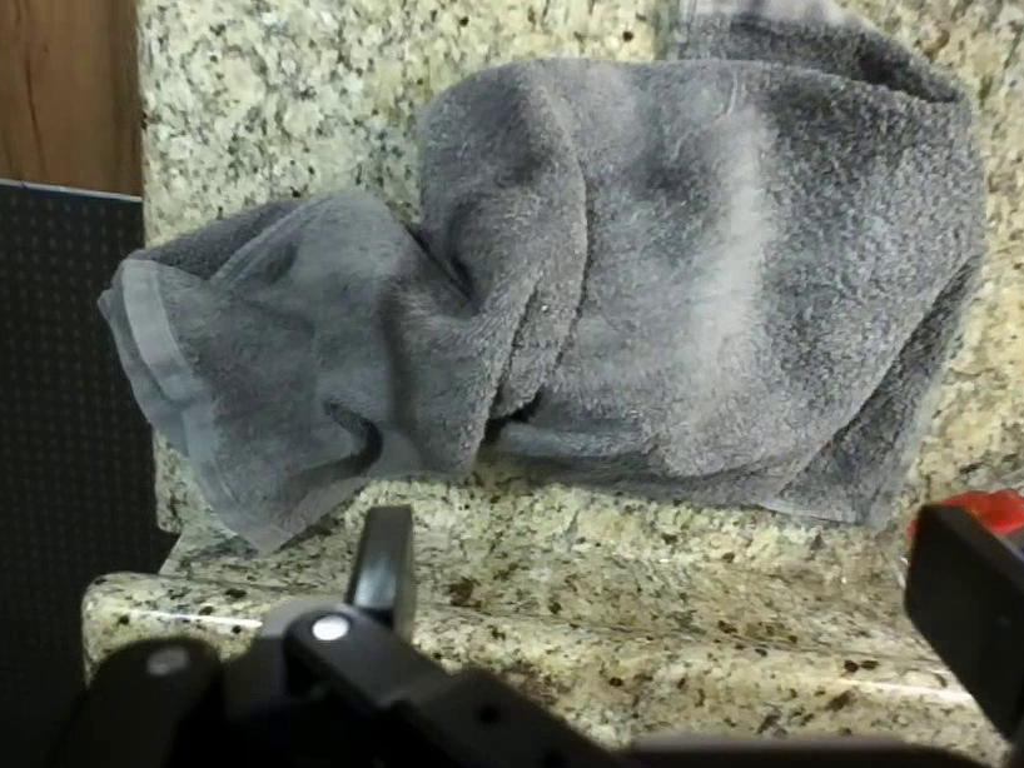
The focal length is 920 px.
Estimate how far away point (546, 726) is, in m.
0.091
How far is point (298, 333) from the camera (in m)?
0.491
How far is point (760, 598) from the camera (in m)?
0.567
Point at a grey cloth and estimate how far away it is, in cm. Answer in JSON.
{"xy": [666, 275], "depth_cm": 39.8}
